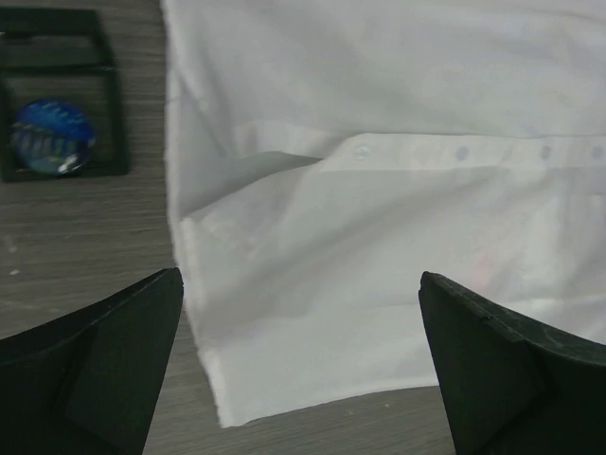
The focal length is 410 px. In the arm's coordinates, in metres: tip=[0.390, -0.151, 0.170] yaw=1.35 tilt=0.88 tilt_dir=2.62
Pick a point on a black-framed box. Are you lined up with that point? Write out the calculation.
Black-framed box: at (48, 35)
Spot straight below the gripper: (229, 246)
Gap right in the picture ≈ -0.093 m
Gap up in the picture ≈ 0.104 m
Picture right, in the arm's axes = (cos(yaw), sin(yaw)) = (cos(1.35), sin(1.35)) = (0.219, 0.976)
Picture up, in the arm's axes = (-sin(yaw), cos(yaw)) = (-0.976, 0.219)
Move = gap right × picture right + gap up × picture up = -0.093 × (0.219, 0.976) + 0.104 × (-0.976, 0.219) = (-0.122, -0.068) m
Target = tip + move = (0.390, -0.151) + (-0.122, -0.068) = (0.268, -0.219) m
Length of the move = √((-0.122)² + (-0.068)²) = 0.140 m
Lined up (within 0.02 m)? 0.140 ≥ 0.02, so no
